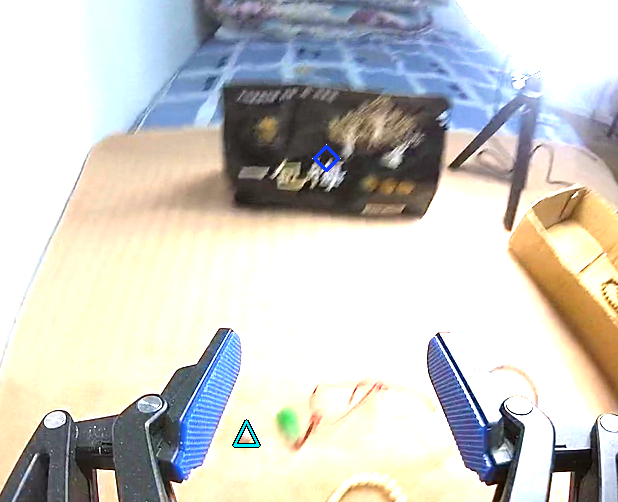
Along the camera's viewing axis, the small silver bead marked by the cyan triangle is 0.234m out.
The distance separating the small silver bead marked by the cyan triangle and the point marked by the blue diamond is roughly 0.273m.
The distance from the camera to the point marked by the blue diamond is 0.354m.
